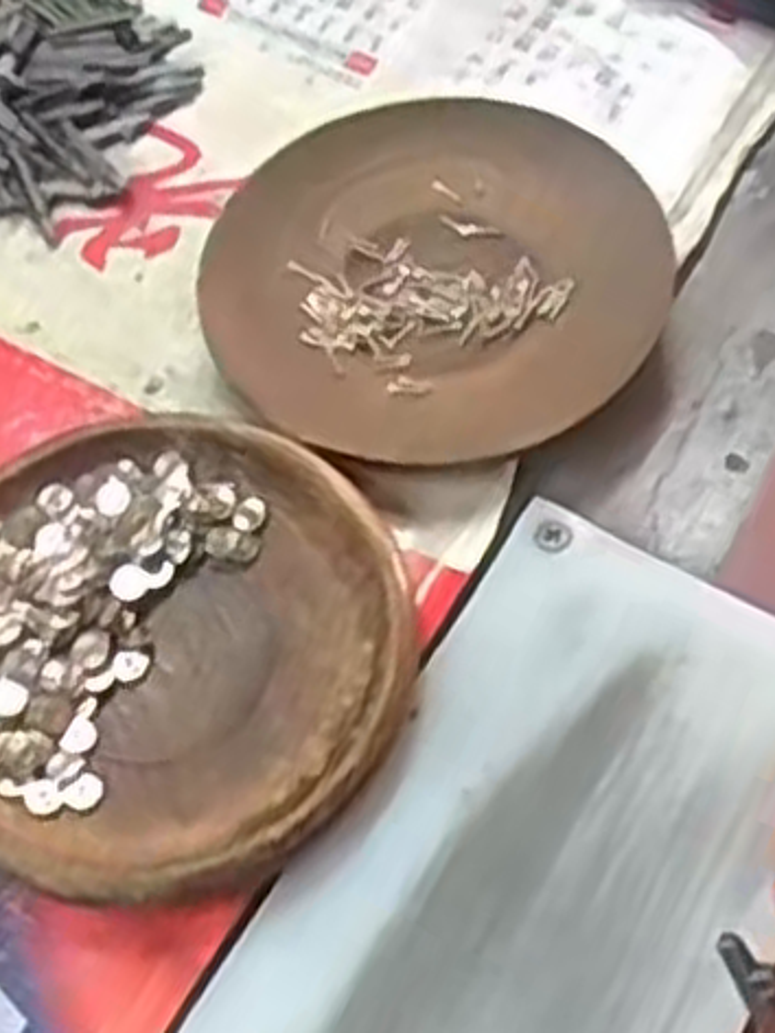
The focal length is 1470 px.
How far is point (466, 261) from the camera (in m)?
0.368
